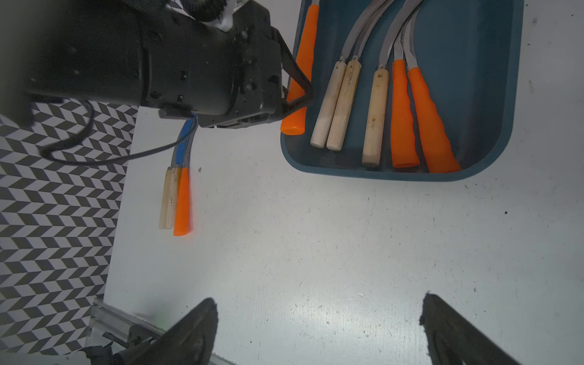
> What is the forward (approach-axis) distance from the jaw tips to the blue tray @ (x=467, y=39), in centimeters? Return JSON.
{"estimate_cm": 24.5}
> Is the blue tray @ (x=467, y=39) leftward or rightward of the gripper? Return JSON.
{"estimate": "right"}
